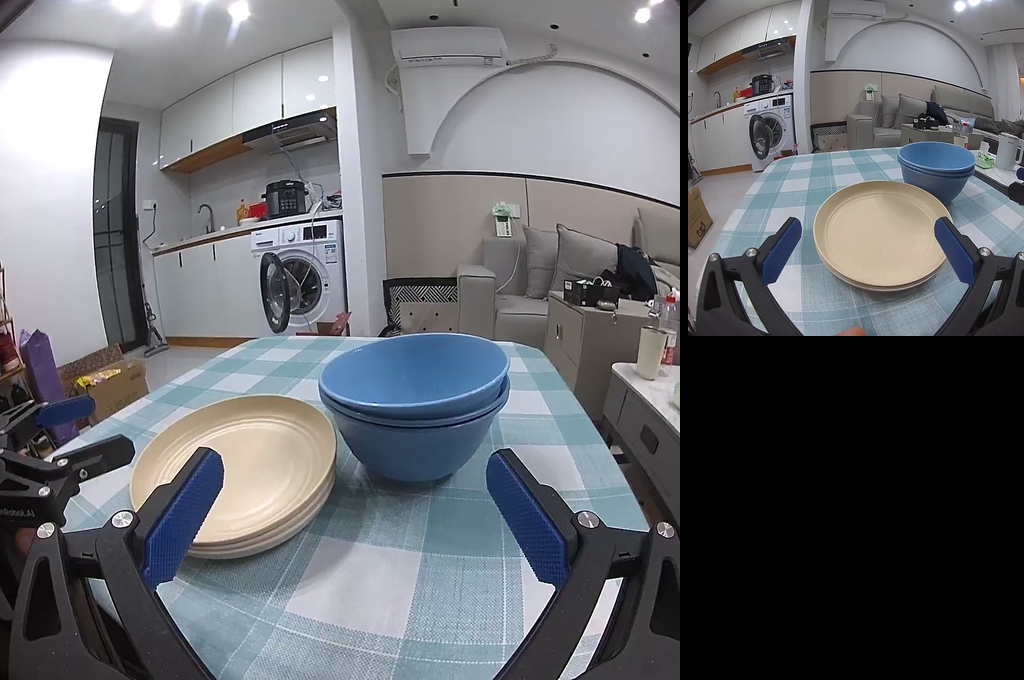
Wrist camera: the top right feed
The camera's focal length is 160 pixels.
Compute the norm of the vector from the green tissue pack at column 984, row 160 to the checked tablecloth at column 818, row 178. I need it in inches. Digits only. Answer: 34.1
What's the length of the vector from pixel column 792, row 271 to pixel column 751, row 108? I need it in inches. Digits only. Answer: 72.7
What's the straight distance from pixel column 955, row 97 over to pixel column 920, row 189? I need it in inches. Digits only. Answer: 112.9
Guess how far pixel column 837, row 281 is from the lens. I need it in inches. Digits only. Answer: 6.3
Say the depth of the green tissue pack at column 984, row 160. I need it in inches. Digits only. Answer: 26.9
Depth of the checked tablecloth at column 818, row 178 from the viewer? I need it in inches. Digits only. Answer: 17.6
Along the viewing direction, how far away is pixel column 955, row 97? I need it in inches. Digits only. Answer: 87.5
Less than 5 in from the camera: is that where pixel column 792, row 271 is? Yes or no? Answer: No
